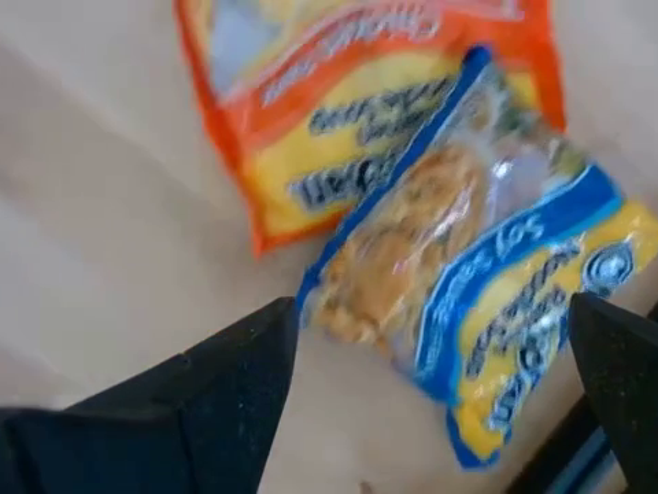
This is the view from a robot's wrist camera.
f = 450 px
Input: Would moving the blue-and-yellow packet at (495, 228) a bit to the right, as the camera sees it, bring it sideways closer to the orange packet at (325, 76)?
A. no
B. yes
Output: A
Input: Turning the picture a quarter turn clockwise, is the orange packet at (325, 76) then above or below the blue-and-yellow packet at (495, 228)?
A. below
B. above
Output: B
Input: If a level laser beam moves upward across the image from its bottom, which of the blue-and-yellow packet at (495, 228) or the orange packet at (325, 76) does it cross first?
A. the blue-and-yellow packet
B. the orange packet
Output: A
